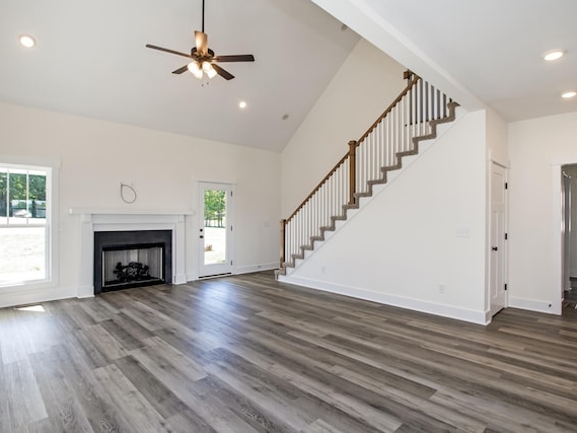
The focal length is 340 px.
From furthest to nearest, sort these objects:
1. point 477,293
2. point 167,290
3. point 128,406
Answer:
point 167,290 > point 477,293 > point 128,406

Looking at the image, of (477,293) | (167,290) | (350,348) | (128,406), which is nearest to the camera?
(128,406)

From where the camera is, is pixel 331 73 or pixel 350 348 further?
pixel 331 73

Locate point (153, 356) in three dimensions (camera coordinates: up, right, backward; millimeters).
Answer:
(-1391, -1335, -3405)

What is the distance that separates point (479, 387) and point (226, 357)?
2.27m

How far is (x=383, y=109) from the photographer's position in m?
6.85

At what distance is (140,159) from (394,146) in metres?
4.70

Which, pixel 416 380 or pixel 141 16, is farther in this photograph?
pixel 141 16

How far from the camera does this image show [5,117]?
5.25m

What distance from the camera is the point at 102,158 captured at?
6140mm

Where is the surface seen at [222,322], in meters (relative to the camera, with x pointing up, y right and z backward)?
(-1.39, -0.85, -4.42)

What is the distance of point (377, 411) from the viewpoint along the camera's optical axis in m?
2.40

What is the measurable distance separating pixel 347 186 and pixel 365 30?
12.0ft

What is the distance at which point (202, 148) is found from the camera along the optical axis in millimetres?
7429

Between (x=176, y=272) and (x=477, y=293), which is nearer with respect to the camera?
(x=477, y=293)

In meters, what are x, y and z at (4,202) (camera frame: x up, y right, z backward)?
(0.22, -4.38, -5.40)

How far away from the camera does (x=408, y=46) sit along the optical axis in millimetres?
2815

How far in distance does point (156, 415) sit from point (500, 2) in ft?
12.4

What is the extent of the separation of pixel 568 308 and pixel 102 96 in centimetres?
805

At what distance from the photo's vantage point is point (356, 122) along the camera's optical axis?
7342mm

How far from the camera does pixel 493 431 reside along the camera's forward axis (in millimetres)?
2147

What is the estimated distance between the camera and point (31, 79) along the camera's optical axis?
16.5ft

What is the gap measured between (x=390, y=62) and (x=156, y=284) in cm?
650
